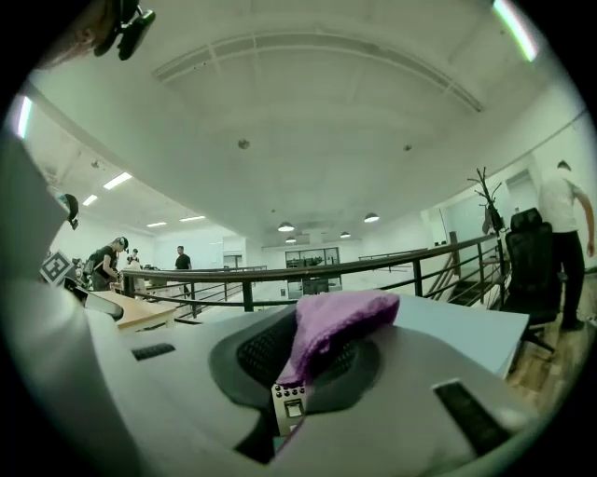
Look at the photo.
Point (397, 319) nearer to the lens than point (230, 277)? Answer in JSON.
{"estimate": true}

I want to know how far point (180, 178) is from the camera. [centimetres] Answer in JSON.
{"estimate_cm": 179.6}

